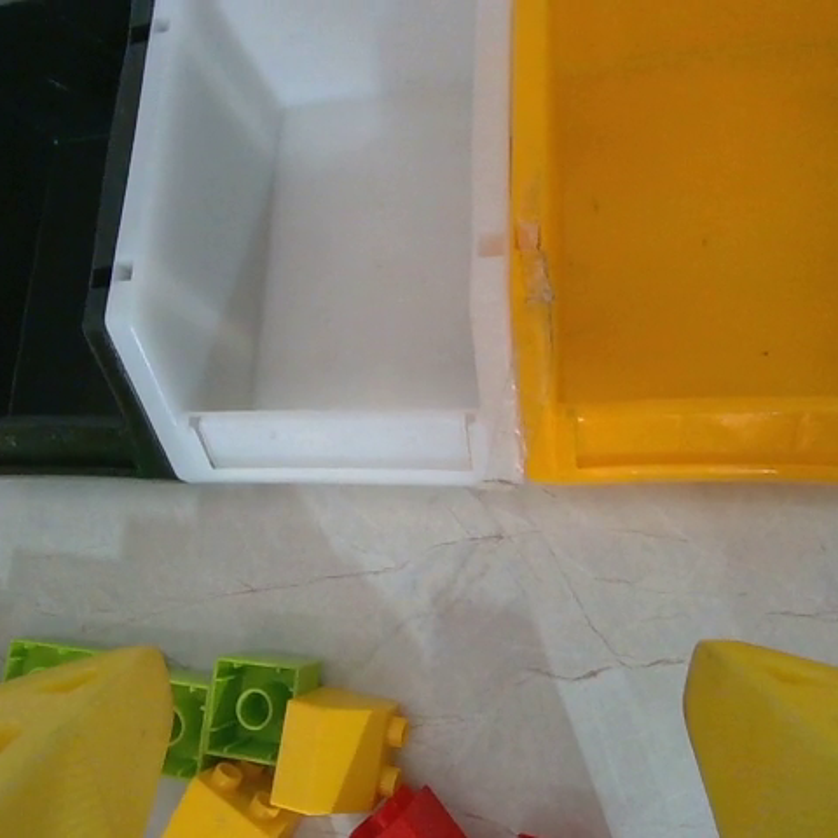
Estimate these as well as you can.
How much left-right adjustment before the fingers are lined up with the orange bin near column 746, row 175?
Right 11.6 cm
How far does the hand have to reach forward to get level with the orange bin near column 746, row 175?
19.0 cm
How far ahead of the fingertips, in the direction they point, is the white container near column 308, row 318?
19.8 cm
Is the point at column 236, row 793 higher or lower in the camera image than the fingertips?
Lower
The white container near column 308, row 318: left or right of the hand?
Left
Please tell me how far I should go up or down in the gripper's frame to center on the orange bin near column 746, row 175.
Up 4.4 cm
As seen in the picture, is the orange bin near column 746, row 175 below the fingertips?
No
